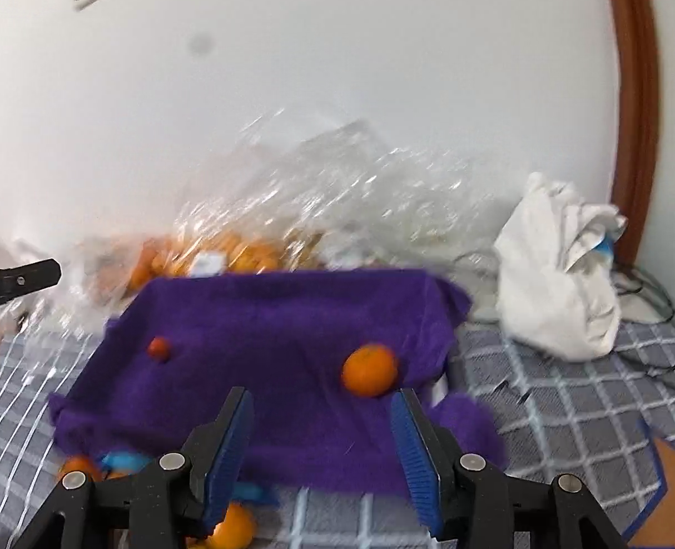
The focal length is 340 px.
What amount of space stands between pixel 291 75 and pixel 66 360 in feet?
1.492

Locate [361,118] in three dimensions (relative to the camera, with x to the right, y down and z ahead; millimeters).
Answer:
(33, -206, 419)

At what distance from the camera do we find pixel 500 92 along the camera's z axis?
1.257 feet

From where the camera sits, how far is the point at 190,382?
0.276 m

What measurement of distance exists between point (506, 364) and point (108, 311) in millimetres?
438

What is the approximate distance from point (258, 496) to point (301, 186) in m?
0.356

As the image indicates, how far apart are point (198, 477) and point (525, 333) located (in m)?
0.277

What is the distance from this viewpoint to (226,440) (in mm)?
79

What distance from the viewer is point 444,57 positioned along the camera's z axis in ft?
1.209

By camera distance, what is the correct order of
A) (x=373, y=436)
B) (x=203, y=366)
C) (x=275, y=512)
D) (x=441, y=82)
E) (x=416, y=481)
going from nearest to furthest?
(x=416, y=481) → (x=275, y=512) → (x=373, y=436) → (x=203, y=366) → (x=441, y=82)

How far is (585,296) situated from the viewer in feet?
0.778

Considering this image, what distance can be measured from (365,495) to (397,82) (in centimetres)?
44.7

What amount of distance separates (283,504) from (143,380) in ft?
0.613

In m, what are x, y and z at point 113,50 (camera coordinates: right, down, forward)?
(-0.326, -0.351, 0.350)

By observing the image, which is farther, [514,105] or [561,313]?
[514,105]

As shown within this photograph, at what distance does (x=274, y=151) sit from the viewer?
1.400 feet

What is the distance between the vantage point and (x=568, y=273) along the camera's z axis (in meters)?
0.251

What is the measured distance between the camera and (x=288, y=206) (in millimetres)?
435

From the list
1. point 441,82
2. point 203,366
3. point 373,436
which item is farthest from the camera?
point 441,82

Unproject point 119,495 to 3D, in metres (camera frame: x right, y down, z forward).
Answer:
(-0.050, 0.049, 0.054)

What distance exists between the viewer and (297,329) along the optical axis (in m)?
0.325

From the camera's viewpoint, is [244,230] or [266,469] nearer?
[266,469]

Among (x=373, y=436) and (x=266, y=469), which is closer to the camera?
(x=266, y=469)
